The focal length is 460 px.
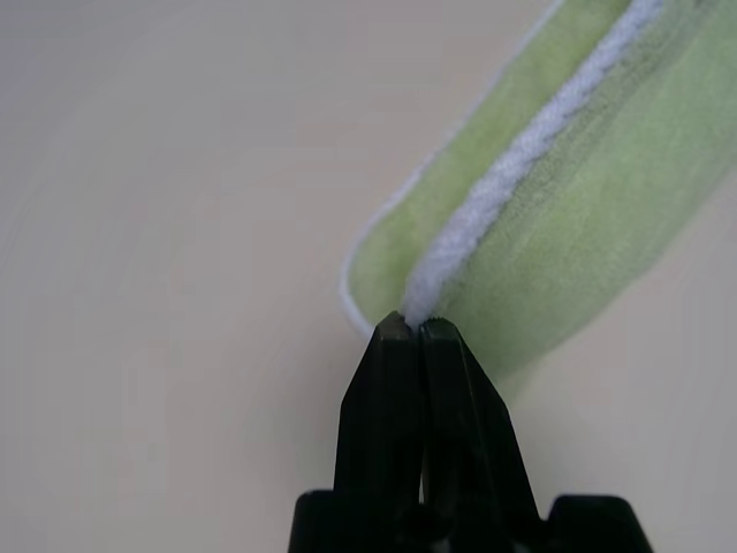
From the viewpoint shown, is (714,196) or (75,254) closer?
(714,196)

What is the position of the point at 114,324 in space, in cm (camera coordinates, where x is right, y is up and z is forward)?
(-15.5, -2.4, 28.1)

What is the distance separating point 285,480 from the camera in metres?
0.220

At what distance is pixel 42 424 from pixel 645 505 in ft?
1.041

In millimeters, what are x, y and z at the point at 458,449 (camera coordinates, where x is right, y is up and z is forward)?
(15, -27, 75)

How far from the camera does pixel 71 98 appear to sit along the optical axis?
1.231 ft

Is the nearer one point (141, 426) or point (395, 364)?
point (395, 364)

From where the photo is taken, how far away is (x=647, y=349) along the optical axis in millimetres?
197

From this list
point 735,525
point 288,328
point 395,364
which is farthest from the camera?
point 288,328

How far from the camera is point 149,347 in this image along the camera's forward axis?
26.8 cm

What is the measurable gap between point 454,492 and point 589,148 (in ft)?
0.574

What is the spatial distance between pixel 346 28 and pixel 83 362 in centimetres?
27.8

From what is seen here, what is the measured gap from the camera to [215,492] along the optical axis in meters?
0.228

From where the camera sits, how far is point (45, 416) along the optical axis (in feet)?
0.892

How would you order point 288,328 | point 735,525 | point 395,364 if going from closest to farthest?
1. point 395,364
2. point 735,525
3. point 288,328

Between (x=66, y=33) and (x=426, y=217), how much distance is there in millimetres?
399

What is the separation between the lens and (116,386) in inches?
10.44

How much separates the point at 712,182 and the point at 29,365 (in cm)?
38.8

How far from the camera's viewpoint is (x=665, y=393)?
19.0cm

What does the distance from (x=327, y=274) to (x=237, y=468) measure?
4.29 inches

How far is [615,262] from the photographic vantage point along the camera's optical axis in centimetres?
19.5

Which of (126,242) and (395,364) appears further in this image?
(126,242)

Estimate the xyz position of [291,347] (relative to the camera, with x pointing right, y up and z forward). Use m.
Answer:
(-0.039, -0.033, 0.242)
